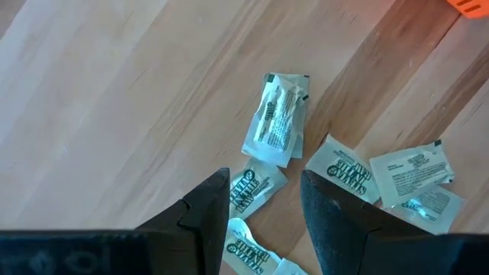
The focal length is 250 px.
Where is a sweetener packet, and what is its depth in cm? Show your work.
Location: (273, 136)
Edge pixels: (268, 162), (297, 74)
Apparent size = √((297 - 268)² + (162 - 74)²) = 93 px
Real size ≈ 6.8 cm
Distance from the camera = focal length × real size / apparent size = 250 × 6.8 / 93 = 18.3 cm
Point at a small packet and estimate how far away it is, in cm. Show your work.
Location: (260, 179)
Edge pixels: (237, 174), (263, 203)
Apparent size = √((263 - 237)² + (203 - 174)²) = 39 px
Real size ≈ 3.0 cm
Distance from the camera = focal length × real size / apparent size = 250 × 3.0 / 39 = 19.2 cm
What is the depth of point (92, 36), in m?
0.19
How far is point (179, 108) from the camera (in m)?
0.19
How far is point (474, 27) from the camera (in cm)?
17.7
